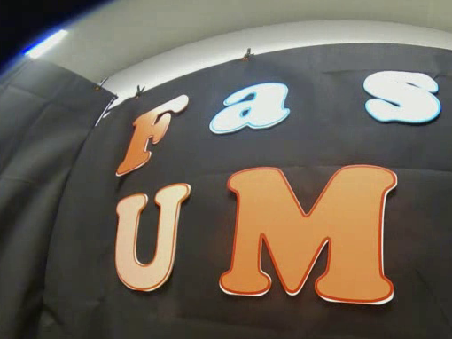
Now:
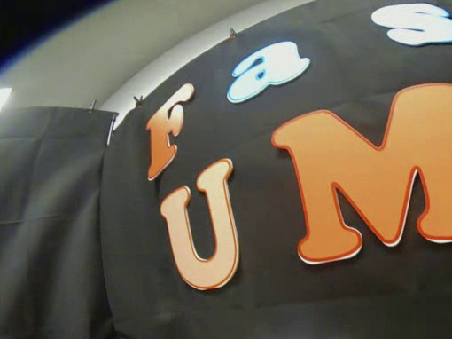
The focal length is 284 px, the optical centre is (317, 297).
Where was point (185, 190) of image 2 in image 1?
[144, 197]
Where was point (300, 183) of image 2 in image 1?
[237, 225]
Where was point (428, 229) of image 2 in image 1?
[322, 288]
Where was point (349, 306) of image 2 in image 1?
[250, 334]
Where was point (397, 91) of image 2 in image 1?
[341, 167]
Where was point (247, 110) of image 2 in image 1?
[220, 143]
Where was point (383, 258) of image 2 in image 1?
[283, 303]
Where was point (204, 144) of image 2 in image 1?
[174, 161]
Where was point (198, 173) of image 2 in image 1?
[160, 187]
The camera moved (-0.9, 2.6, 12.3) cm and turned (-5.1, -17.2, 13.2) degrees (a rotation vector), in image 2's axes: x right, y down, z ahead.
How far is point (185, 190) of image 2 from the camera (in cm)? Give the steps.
Match in image 1: (144, 197)
Lens distortion: too large to triangulate
Depth by eye ≈ 61.6 cm
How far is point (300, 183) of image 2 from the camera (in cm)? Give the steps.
Match in image 1: (237, 225)
Lens distortion: too large to triangulate
Depth by eye ≈ 46.1 cm
